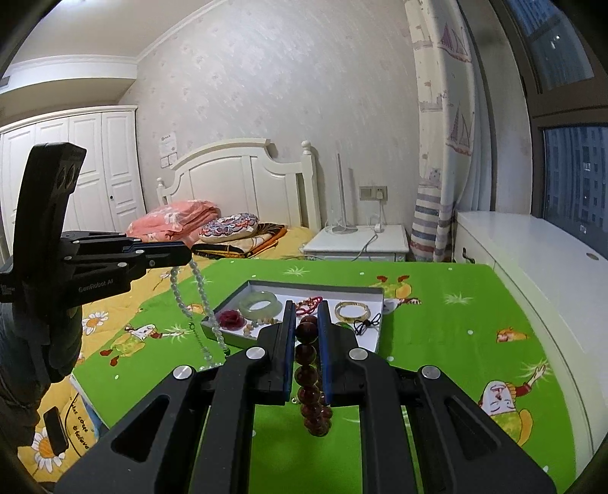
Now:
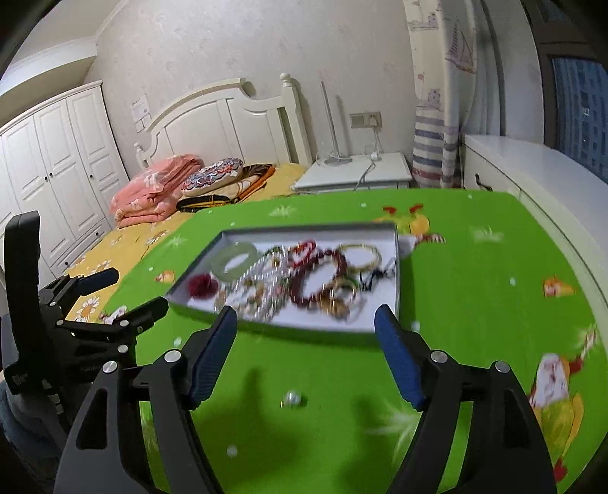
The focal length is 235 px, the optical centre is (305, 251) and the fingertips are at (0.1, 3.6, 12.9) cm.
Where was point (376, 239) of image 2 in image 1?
[367, 299]
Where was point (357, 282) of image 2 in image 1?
[351, 328]
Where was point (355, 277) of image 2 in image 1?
[350, 325]
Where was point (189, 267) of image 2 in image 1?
[221, 304]
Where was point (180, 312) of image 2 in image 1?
[212, 337]
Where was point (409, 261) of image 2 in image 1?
[391, 316]
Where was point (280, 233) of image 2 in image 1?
[293, 288]
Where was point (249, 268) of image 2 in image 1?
[270, 312]
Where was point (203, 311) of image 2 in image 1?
[236, 337]
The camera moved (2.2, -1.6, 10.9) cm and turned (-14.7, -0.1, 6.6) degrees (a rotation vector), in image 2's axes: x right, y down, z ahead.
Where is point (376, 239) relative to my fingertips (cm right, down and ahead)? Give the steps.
Same point in image 1: (367, 299)
Lens distortion: small
Without the rotation = (367, 299) rotated by (14.7, 0.1, -6.6) degrees = (368, 231)
Parallax in x = 368 - 376 = -8 px, too small to triangulate
Depth ~ 31.6 cm
Right of the camera ~ 9.7 cm
Down from the camera ~ -1.7 cm
From the fingertips = (right, down, depth) - fingertips = (9.7, -1.7, 31.6) - (0.1, 3.6, 12.9) = (9.6, -5.3, 18.7) cm
Would the fingertips close on that exact spot? no
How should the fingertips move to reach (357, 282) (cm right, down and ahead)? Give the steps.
Same point in image 1: (351, 328)
Lens distortion: too large to triangulate
Depth ~ 26.2 cm
Right of the camera = (x - centre x) * depth / focal length = (357 - 305) * 26.2 / 235 = 5.8 cm
Down from the camera = (y - centre y) * depth / focal length = (282 - 251) * 26.2 / 235 = 3.5 cm
From the fingertips = (right, down, depth) - fingertips = (5.8, 3.5, 26.2) - (0.1, 3.6, 12.9) = (5.7, -0.1, 13.3) cm
Would the fingertips close on that exact spot? no
